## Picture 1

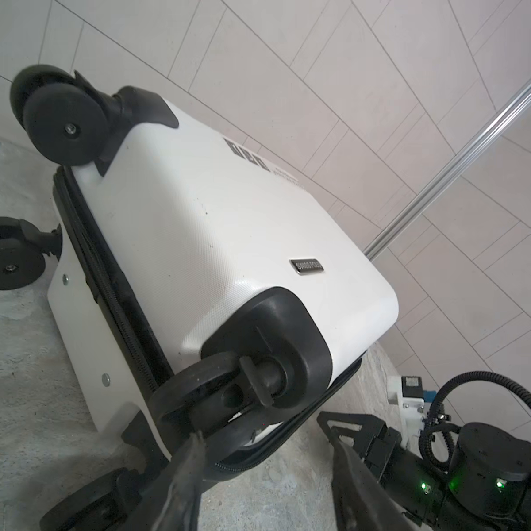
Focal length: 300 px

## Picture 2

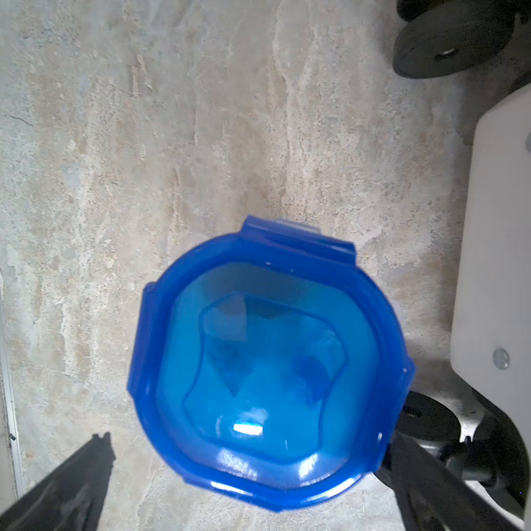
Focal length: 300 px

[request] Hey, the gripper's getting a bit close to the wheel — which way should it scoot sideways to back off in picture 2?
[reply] left
